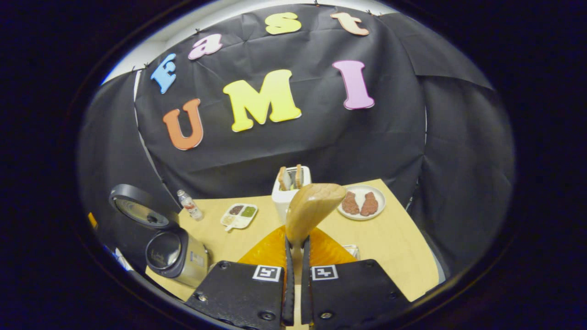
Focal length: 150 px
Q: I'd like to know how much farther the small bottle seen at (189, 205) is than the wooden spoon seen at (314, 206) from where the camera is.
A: 0.451 meters
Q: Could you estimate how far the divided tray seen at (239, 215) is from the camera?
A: 0.589 meters
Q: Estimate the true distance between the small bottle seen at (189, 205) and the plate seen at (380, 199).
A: 0.842 meters
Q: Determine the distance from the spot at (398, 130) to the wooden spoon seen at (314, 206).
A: 0.858 meters
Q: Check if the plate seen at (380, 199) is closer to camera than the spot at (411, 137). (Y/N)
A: Y
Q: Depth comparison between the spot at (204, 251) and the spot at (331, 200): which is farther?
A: the spot at (204, 251)
